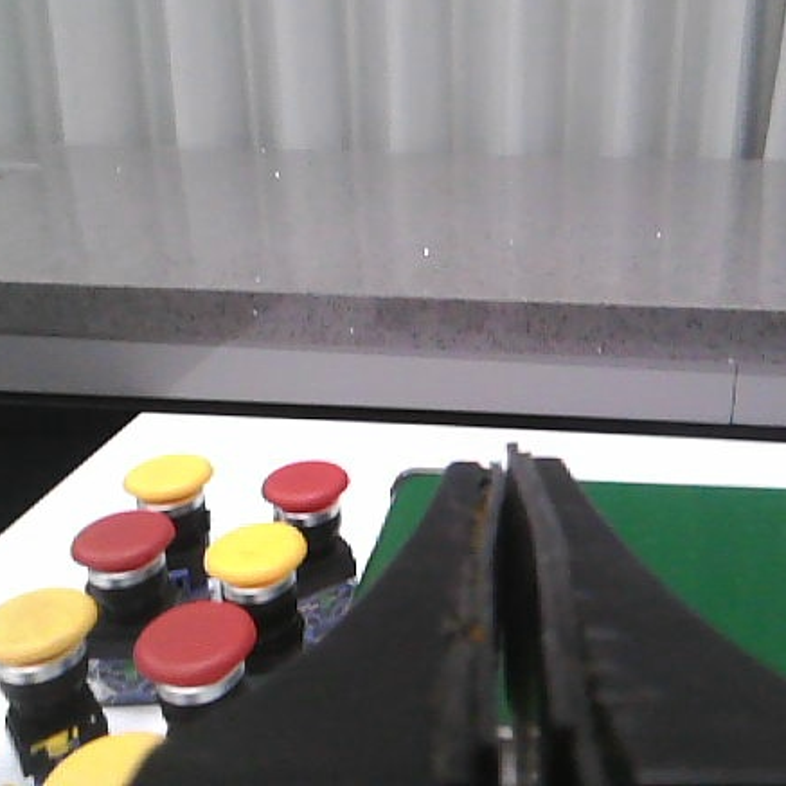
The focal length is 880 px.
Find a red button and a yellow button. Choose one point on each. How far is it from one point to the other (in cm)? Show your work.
Red button: pixel (125, 542), depth ≈ 35.0 cm
Yellow button: pixel (40, 625), depth ≈ 30.3 cm
Offset in the image plane ≈ 1.8 cm
Depth offset = 35.0 - 30.3 = 4.7 cm
Distance = √(offset in the image plane² + depth offset²) = √(1.8² + 4.7²) = 5.0 cm
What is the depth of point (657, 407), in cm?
59.9
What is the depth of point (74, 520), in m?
0.503
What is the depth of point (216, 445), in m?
0.588
